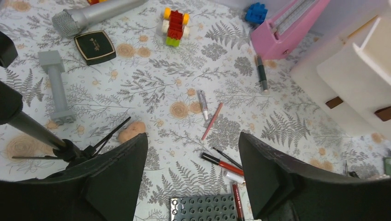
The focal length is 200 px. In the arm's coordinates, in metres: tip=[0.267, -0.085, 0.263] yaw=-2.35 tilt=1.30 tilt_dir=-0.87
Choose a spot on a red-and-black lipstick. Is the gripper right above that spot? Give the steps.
Red-and-black lipstick: at (224, 163)
Spot straight below the gripper: (153, 174)
Gap right in the picture ≈ 0.141 m
Gap up in the picture ≈ 0.025 m
Picture right, in the arm's axes = (cos(yaw), sin(yaw)) = (cos(-2.35), sin(-2.35)) = (-0.703, -0.711)
Picture up, in the arm's axes = (-sin(yaw), cos(yaw)) = (0.711, -0.703)
Move = gap right * picture right + gap up * picture up = 0.141 * (-0.703, -0.711) + 0.025 * (0.711, -0.703) = (-0.081, -0.118) m
Goal = tip + move = (0.267, -0.085) + (-0.081, -0.118) = (0.186, -0.203) m
Distance to move = sqrt((-0.081)^2 + (-0.118)^2) = 0.143 m
Lined up (within 0.02 m)? 0.143 >= 0.02, so no
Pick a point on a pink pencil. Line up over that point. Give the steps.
Pink pencil: at (212, 120)
Spot straight below the gripper: (153, 174)
Gap right in the picture ≈ 0.120 m
Gap up in the picture ≈ 0.119 m
Picture right, in the arm's axes = (cos(yaw), sin(yaw)) = (cos(-2.35), sin(-2.35)) = (-0.703, -0.711)
Picture up, in the arm's axes = (-sin(yaw), cos(yaw)) = (0.711, -0.703)
Move = gap right * picture right + gap up * picture up = 0.120 * (-0.703, -0.711) + 0.119 * (0.711, -0.703) = (0.000, -0.169) m
Goal = tip + move = (0.267, -0.085) + (0.000, -0.169) = (0.267, -0.254) m
Distance to move = sqrt(0.000^2 + (-0.169)^2) = 0.169 m
Lined up to begin with (within 0.02 m)? 0.169 >= 0.02, so no
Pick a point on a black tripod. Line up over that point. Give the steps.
Black tripod: at (70, 147)
Spot straight below the gripper: (153, 174)
Gap right in the picture ≈ -0.105 m
Gap up in the picture ≈ 0.006 m
Picture right, in the arm's axes = (cos(yaw), sin(yaw)) = (cos(-2.35), sin(-2.35)) = (-0.703, -0.711)
Picture up, in the arm's axes = (-sin(yaw), cos(yaw)) = (0.711, -0.703)
Move = gap right * picture right + gap up * picture up = -0.105 * (-0.703, -0.711) + 0.006 * (0.711, -0.703) = (0.078, 0.070) m
Goal = tip + move = (0.267, -0.085) + (0.078, 0.070) = (0.345, -0.015) m
Distance to move = sqrt(0.078^2 + 0.070^2) = 0.105 m
Lined up to begin with (within 0.02 m)? 0.105 >= 0.02, so no
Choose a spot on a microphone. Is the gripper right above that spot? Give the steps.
Microphone: at (88, 13)
Spot straight below the gripper: (153, 174)
Gap right in the picture ≈ -0.169 m
Gap up in the picture ≈ 0.309 m
Picture right, in the arm's axes = (cos(yaw), sin(yaw)) = (cos(-2.35), sin(-2.35)) = (-0.703, -0.711)
Picture up, in the arm's axes = (-sin(yaw), cos(yaw)) = (0.711, -0.703)
Move = gap right * picture right + gap up * picture up = -0.169 * (-0.703, -0.711) + 0.309 * (0.711, -0.703) = (0.339, -0.097) m
Goal = tip + move = (0.267, -0.085) + (0.339, -0.097) = (0.606, -0.182) m
Distance to move = sqrt(0.339^2 + (-0.097)^2) = 0.353 m
Lined up (within 0.02 m)? 0.353 >= 0.02, so no
